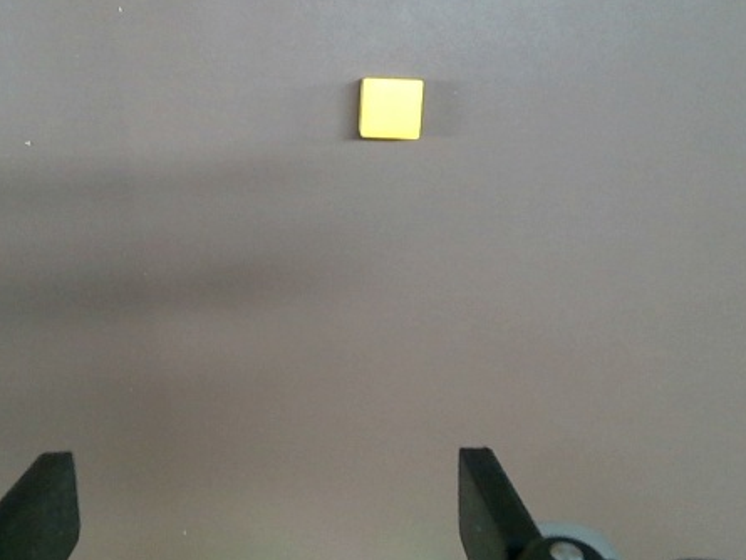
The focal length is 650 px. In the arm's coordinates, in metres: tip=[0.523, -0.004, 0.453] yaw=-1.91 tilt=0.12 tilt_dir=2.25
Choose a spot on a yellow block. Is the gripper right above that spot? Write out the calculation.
Yellow block: pixel (391, 103)
Going straight down, the gripper lands at: (325, 181)
Gap right in the image ≈ 0.058 m
Gap up in the image ≈ 0.072 m
Image right, in the arm's axes = (cos(yaw), sin(yaw)) = (cos(-1.91), sin(-1.91)) = (-0.333, -0.943)
Image up, in the arm's axes = (-sin(yaw), cos(yaw)) = (0.943, -0.333)
Move = gap right × image right + gap up × image up = 0.058 × (-0.333, -0.943) + 0.072 × (0.943, -0.333) = (0.049, -0.079) m
Target = tip + move = (0.523, -0.004) + (0.049, -0.079) = (0.572, -0.083) m
Distance to move = √(0.049² + (-0.079)²) = 0.093 m
Lined up (within 0.02 m)? 0.093 ≥ 0.02, so no
